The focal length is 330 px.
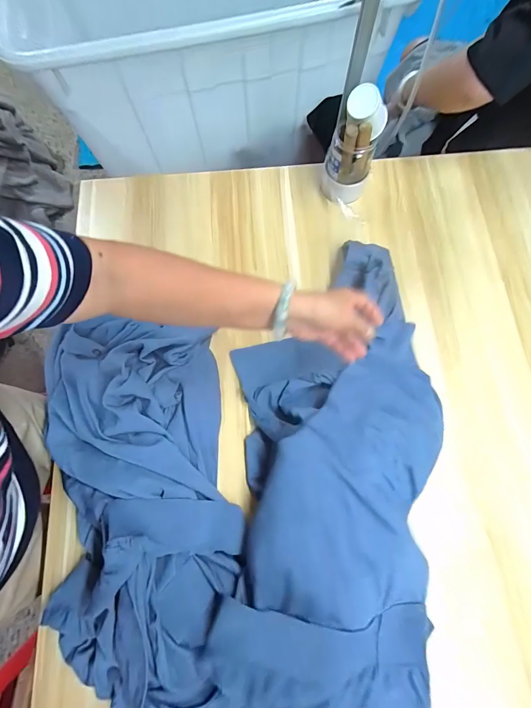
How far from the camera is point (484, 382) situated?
0.66m

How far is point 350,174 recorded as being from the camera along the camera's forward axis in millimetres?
625

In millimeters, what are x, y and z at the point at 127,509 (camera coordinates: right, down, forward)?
(-173, 194, 410)

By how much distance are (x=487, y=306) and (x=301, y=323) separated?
18.21 inches

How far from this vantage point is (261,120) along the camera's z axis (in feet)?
3.12

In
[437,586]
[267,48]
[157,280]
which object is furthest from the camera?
[267,48]

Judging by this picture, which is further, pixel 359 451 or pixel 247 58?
pixel 247 58

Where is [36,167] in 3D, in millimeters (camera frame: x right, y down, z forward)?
(-942, -765, 1347)

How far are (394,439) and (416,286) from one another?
13.71 inches

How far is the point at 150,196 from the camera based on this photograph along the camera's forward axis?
0.65 m

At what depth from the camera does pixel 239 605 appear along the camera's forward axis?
404 millimetres

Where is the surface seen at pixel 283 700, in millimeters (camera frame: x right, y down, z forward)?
(20, 384, 364)

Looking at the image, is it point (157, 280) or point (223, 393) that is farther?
point (223, 393)

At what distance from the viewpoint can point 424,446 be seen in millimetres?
447

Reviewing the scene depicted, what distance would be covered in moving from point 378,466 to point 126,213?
662 mm

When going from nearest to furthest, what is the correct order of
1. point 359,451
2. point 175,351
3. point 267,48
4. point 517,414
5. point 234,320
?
1. point 234,320
2. point 359,451
3. point 175,351
4. point 517,414
5. point 267,48

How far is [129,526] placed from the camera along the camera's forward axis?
0.39 m

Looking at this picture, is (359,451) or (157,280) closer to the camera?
(157,280)

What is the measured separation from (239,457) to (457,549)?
17.25 inches

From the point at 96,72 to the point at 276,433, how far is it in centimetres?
84.8

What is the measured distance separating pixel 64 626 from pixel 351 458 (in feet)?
1.42

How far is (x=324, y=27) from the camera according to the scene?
2.433ft

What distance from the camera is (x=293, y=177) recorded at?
0.65m
